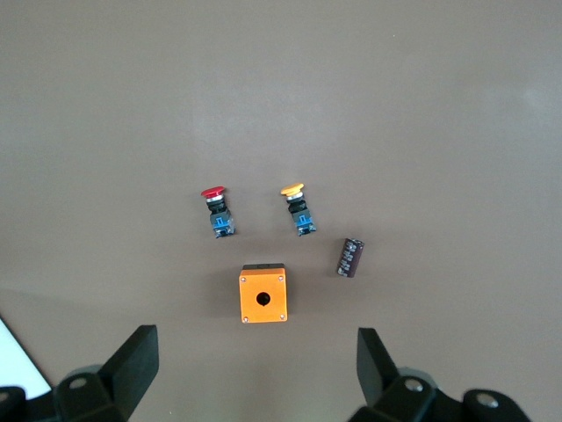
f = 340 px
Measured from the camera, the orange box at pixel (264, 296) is 55.1cm away.
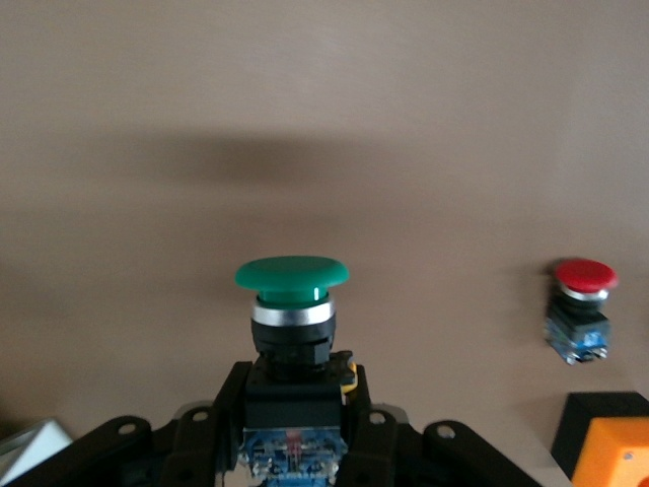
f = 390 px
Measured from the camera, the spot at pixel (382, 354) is 33.0cm away.
